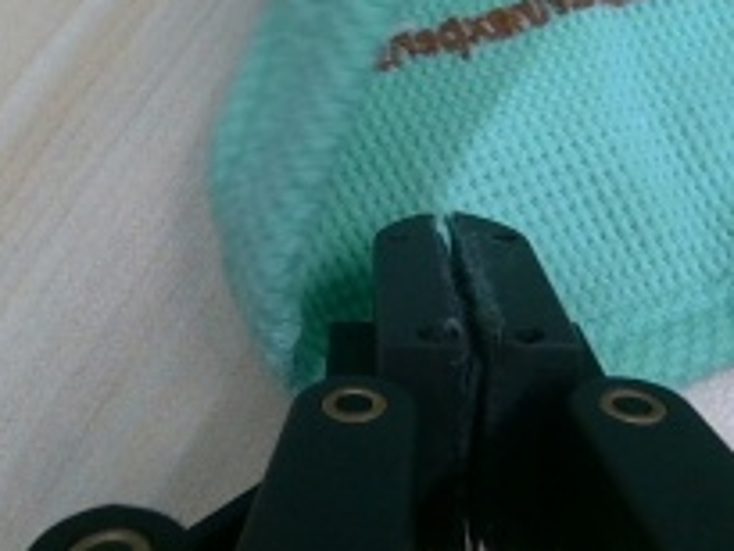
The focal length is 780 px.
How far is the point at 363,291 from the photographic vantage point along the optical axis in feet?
0.325

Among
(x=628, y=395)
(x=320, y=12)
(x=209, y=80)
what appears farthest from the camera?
(x=209, y=80)

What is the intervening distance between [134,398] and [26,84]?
0.179 feet

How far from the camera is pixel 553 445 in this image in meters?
0.077

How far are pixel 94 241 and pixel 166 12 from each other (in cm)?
4.1

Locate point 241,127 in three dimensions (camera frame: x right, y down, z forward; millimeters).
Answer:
(-19, -22, 115)

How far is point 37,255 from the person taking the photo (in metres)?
0.117

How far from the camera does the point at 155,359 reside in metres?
0.114

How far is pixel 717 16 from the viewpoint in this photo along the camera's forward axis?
113 mm

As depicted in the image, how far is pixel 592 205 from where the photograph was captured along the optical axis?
0.101 m

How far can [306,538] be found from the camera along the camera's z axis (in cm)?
5.7

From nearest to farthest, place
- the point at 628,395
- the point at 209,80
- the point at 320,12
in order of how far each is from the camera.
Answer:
the point at 628,395, the point at 320,12, the point at 209,80

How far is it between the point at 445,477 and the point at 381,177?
0.043 metres

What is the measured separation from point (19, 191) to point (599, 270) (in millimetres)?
87

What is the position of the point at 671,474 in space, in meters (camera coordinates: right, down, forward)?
(0.024, 0.016, 0.063)

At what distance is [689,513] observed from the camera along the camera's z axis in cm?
5.8

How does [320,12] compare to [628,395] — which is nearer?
[628,395]

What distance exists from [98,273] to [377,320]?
0.178 ft

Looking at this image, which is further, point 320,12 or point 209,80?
point 209,80

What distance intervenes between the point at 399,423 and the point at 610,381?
22 millimetres

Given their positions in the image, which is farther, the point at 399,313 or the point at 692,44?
the point at 692,44

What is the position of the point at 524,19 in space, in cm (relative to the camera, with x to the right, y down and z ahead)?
(2.3, -3.7, 11.1)

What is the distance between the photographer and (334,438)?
0.223 feet
